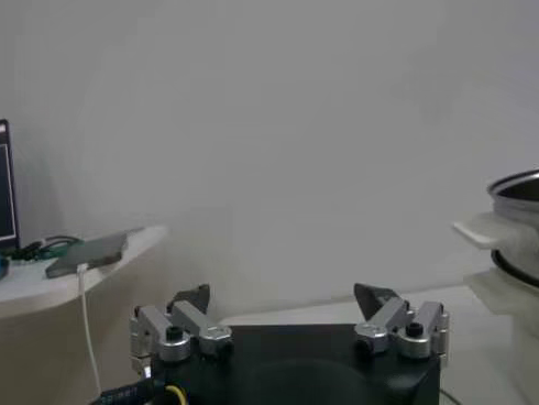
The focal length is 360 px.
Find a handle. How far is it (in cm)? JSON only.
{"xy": [492, 232], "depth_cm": 31.3}
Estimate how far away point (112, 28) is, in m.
0.71
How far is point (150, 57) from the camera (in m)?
0.70
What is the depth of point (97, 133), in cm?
73.9
